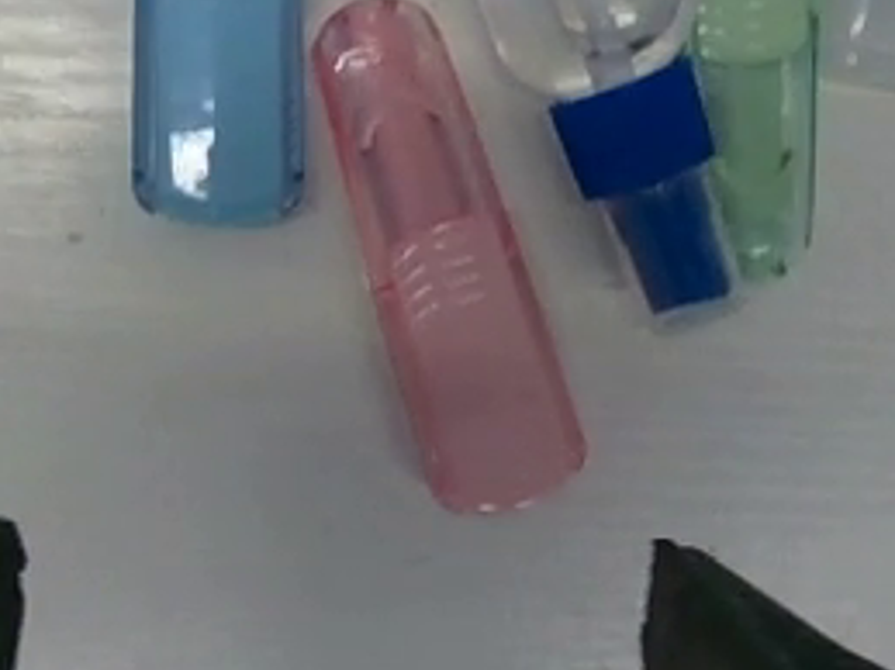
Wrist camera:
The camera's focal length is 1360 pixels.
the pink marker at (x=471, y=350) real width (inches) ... 1.0
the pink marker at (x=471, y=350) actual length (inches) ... 3.3
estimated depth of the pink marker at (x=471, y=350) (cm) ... 21.8
